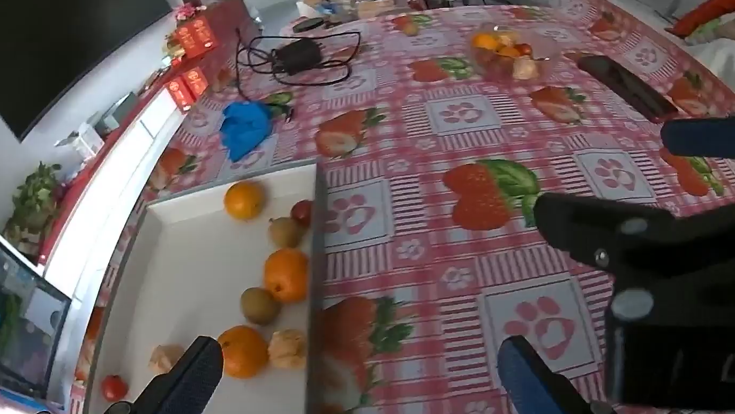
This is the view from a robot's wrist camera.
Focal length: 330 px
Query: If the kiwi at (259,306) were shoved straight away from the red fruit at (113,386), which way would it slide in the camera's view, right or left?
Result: Right.
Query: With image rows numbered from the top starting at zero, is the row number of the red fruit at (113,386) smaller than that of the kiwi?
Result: No.
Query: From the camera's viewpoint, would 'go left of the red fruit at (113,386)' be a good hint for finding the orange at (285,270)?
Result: No.
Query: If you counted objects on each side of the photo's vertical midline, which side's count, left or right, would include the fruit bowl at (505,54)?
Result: Right.
